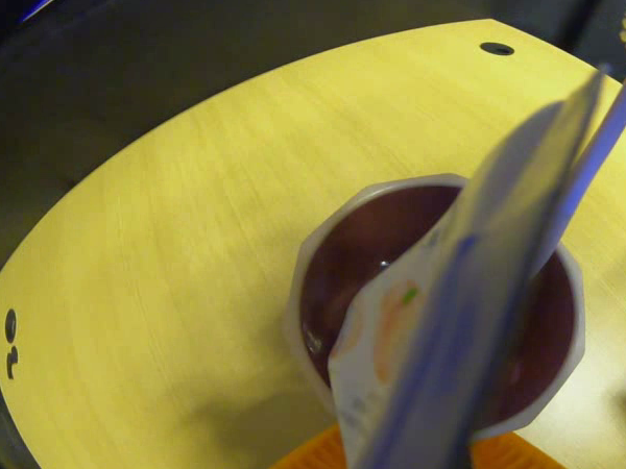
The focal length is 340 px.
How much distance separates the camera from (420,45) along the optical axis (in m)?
0.40

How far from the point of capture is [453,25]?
1.423ft

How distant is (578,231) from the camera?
0.21 metres

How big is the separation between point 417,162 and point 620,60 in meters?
0.65

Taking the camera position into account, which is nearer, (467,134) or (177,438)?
(177,438)

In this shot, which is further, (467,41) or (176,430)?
(467,41)

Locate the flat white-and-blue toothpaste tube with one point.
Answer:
(434,338)

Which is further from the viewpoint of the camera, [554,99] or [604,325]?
[554,99]

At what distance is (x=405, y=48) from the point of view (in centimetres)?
40.1

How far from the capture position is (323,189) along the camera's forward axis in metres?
0.29

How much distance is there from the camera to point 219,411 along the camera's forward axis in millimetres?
211

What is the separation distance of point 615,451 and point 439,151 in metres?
0.33

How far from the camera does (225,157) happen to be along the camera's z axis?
34.1cm

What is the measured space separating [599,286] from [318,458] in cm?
24.5

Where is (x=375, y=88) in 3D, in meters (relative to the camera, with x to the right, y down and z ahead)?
(0.059, -0.196, 0.355)

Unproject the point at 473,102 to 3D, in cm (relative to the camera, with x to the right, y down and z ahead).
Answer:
(16.4, -17.3, 31.4)

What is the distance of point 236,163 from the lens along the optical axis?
332 mm

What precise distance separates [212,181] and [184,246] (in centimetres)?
7.9
